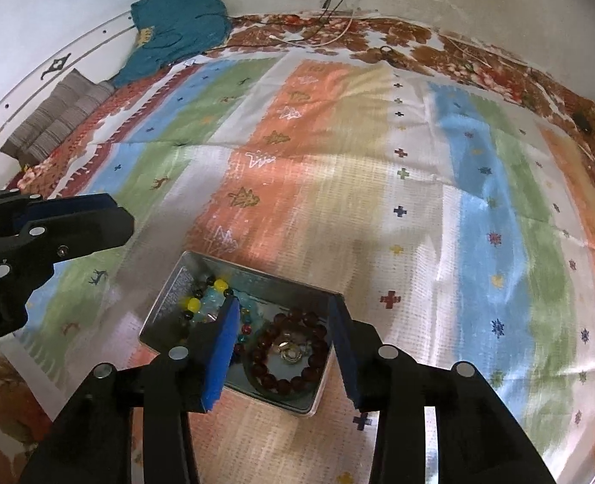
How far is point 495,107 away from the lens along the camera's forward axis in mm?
446

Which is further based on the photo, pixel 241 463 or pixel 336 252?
pixel 336 252

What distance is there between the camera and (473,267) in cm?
25.3

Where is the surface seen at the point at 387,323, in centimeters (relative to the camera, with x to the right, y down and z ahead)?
(8.2, 7.4, 22.3)

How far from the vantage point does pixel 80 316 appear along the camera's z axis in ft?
0.75

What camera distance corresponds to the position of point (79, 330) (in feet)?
0.71

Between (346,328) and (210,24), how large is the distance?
3.355ft

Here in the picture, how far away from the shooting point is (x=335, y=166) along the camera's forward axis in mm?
332

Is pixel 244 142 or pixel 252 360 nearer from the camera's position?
pixel 252 360

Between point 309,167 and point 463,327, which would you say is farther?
point 309,167

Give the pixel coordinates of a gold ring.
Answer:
[290, 352]

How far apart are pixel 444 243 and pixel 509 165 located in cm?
26.0

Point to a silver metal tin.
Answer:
(179, 285)

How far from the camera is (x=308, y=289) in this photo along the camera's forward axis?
0.19 metres

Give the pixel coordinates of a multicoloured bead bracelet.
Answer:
(195, 300)

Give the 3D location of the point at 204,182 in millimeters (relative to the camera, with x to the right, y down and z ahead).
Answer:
(-125, -80, 335)

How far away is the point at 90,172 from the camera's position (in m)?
0.38

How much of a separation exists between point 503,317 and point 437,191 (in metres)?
0.17

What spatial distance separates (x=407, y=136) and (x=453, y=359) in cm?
32.2

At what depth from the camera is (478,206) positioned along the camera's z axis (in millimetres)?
291

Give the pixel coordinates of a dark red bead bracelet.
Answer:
(288, 382)
